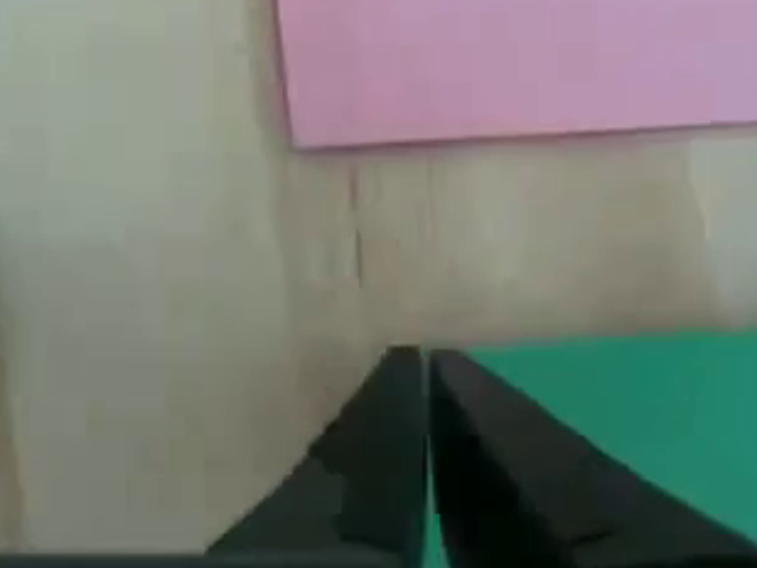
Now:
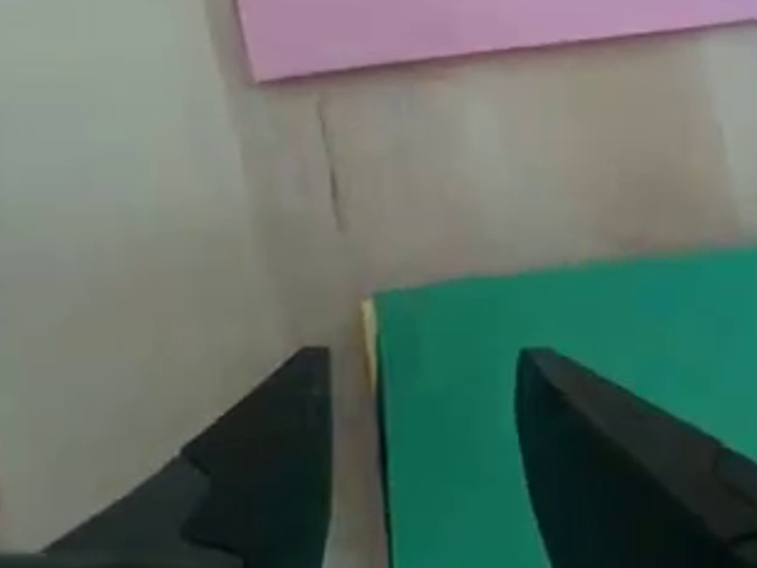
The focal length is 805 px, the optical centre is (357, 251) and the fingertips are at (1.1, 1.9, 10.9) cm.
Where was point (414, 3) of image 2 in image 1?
[441, 86]
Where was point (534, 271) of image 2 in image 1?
[533, 342]
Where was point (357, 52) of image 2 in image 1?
[389, 128]
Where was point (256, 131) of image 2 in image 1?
[292, 194]
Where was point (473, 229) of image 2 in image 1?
[479, 300]
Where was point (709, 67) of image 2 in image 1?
[694, 163]
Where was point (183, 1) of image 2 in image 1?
[231, 72]
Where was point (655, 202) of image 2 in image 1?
[641, 285]
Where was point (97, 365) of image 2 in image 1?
[128, 406]
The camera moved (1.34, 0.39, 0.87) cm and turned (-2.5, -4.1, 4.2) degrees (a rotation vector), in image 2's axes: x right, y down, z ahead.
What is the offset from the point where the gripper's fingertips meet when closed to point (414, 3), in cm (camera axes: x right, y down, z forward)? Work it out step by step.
Same point in image 1: (441, 86)
Lens distortion: small
Corrected for the turn = (441, 86) rotated by (2.5, 4.1, -4.2) degrees = (487, 39)
Parallax in x = 487 - 414 = 73 px
Pixels from centre = 487 - 357 = 130 px
Depth = (focal length * move right - pixels from centre * move ahead) / parallax = (805 * 1.34 - 130 * 0.87) / 73 = (1078.7 - 113.1) / 73 = 965.6 / 73 = 13.2 cm
Right of the camera = (x - centre x) * depth / focal length = (414 - 357) * 13.2 / 805 = 0.9 cm
Down from the camera = (y - centre y) * depth / focal length = (3 - 251) * 13.2 / 805 = -4.1 cm
From the fingertips = (right, down, depth) - fingertips = (0.9, -4.1, 13.2) - (1.1, 1.9, 10.9) = (-0.2, -6.0, 2.3) cm
Would the fingertips close on that exact spot? no
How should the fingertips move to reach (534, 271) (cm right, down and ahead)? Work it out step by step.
Same point in image 1: (533, 342)
Lens distortion: small
Corrected for the turn = (533, 342) rotated by (2.5, 4.1, -4.2) degrees = (599, 293)
Parallax in x = 599 - 534 = 65 px
Pixels from centre = 599 - 357 = 242 px
Depth = (focal length * move right - pixels from centre * move ahead) / parallax = (805 * 1.34 - 242 * 0.87) / 65 = (1078.7 - 210.54) / 65 = 868.16 / 65 = 13.4 cm
Right of the camera = (x - centre x) * depth / focal length = (534 - 357) * 13.4 / 805 = 2.9 cm
Down from the camera = (y - centre y) * depth / focal length = (271 - 251) * 13.4 / 805 = 0.3 cm
From the fingertips = (right, down, depth) - fingertips = (2.9, 0.3, 13.4) - (1.1, 1.9, 10.9) = (1.8, -1.6, 2.5) cm
Would the fingertips close on that exact spot? no
